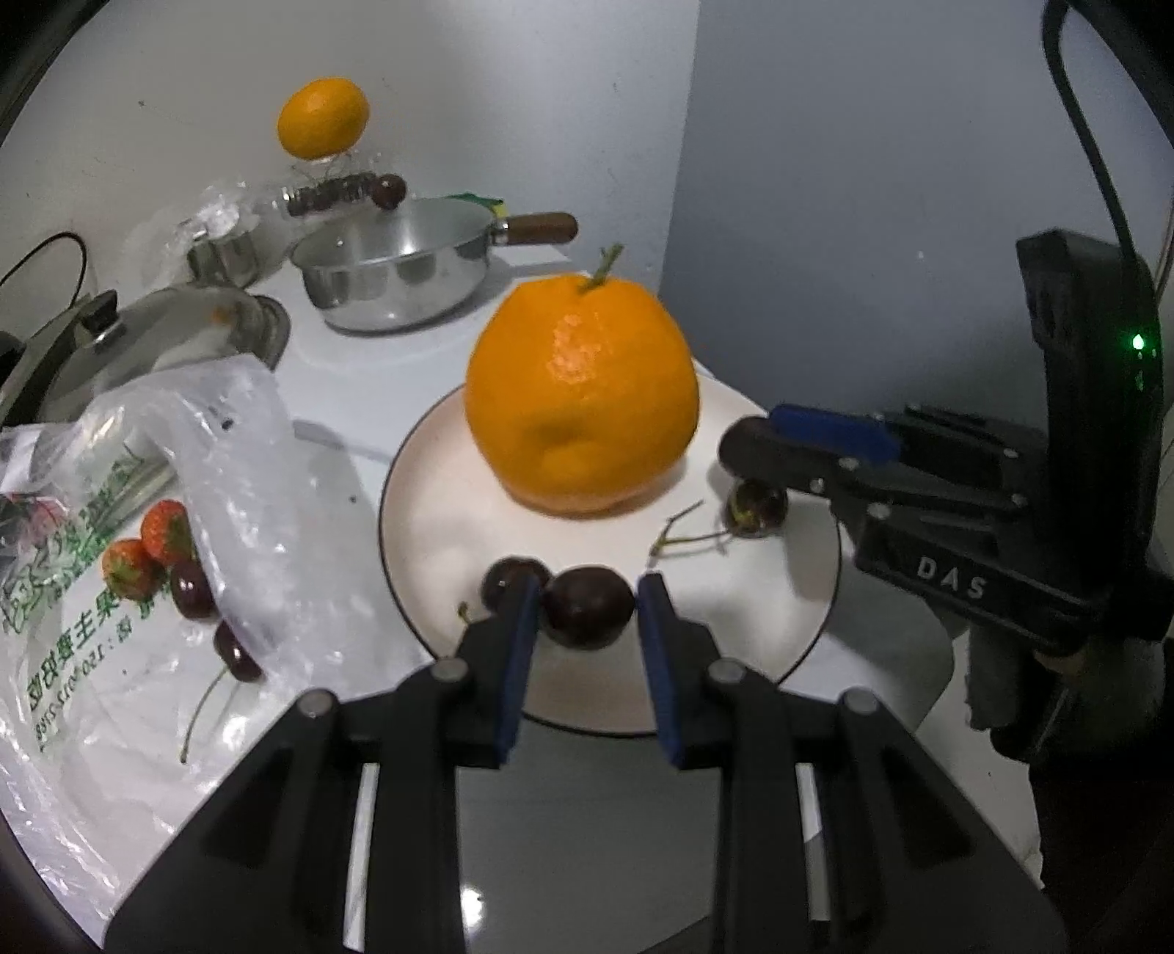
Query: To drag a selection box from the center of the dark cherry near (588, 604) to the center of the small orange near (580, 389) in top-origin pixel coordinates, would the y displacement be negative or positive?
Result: Negative
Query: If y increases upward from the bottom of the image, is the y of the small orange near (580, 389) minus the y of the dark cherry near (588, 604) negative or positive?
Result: Positive
